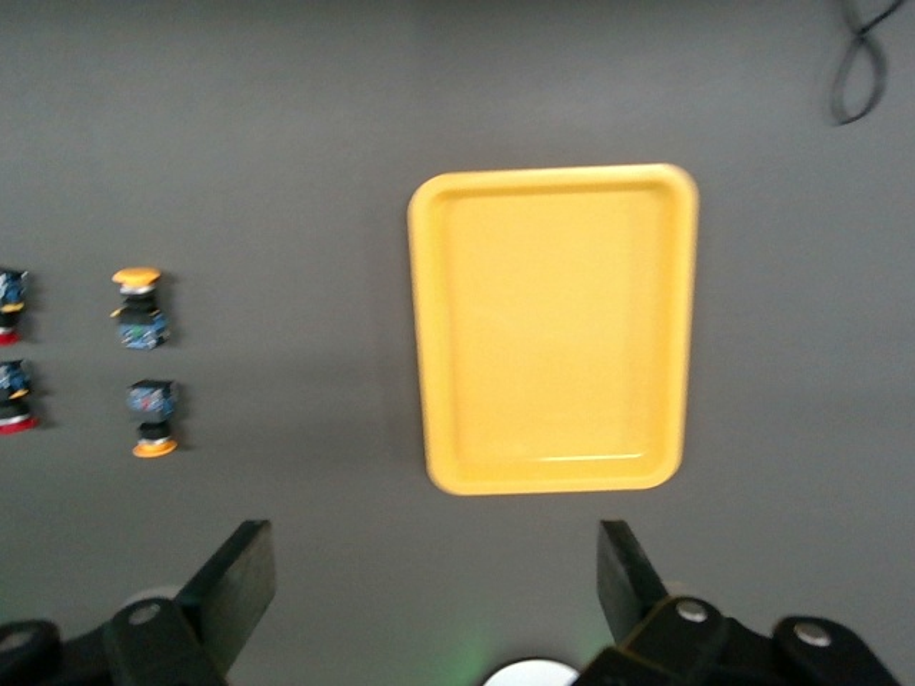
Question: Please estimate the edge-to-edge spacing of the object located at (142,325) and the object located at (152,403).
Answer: 4 centimetres

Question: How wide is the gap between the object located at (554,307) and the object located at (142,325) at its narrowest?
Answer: 26 centimetres

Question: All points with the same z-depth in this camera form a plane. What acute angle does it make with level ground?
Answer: 16°

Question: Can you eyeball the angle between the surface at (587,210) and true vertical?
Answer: 89°

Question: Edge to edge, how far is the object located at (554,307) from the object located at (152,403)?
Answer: 27 centimetres

